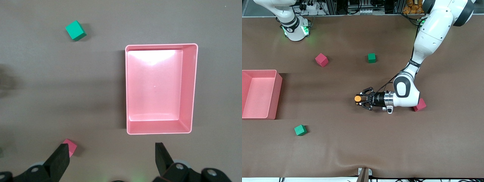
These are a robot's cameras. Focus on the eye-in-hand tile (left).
the surface at (x=89, y=74) to the pink bin at (x=160, y=89) straight line (cm):
30.2
the surface at (x=174, y=175) to the surface at (x=84, y=114) straight line (cm):
58.3
the surface at (x=214, y=14) to the surface at (x=180, y=11) straight line (cm):
12.7
